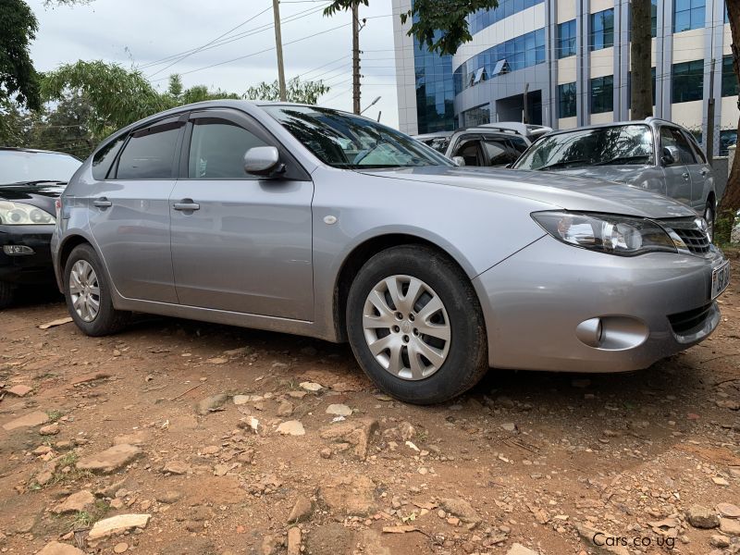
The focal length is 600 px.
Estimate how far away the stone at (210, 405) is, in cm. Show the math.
Endpoints: (196, 409), (228, 398)
True size ≈ 17.5 cm
Size in the image = √((228 − 196)² + (409 − 398)²) = 34 px
Distance = focal length × true size ÷ size in the image = 600 × 17.5 ÷ 34 = 308.8 cm
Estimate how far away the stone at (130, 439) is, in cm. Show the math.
Endpoints: (113, 444), (152, 435)
True size ≈ 18.1 cm
Size in the image = √((152 − 113)² + (444 − 435)²) = 40 px
Distance = focal length × true size ÷ size in the image = 600 × 18.1 ÷ 40 = 271.5 cm
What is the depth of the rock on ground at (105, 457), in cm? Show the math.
Endpoints: (79, 469), (136, 445)
True size ≈ 25.8 cm
Size in the image = √((136 − 79)² + (469 − 445)²) = 62 px
Distance = focal length × true size ÷ size in the image = 600 × 25.8 ÷ 62 = 249.7 cm
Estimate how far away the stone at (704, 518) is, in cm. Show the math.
Endpoints: (685, 514), (719, 522)
True size ≈ 11.4 cm
Size in the image = √((719 − 685)² + (522 − 514)²) = 35 px
Distance = focal length × true size ÷ size in the image = 600 × 11.4 ÷ 35 = 195.4 cm
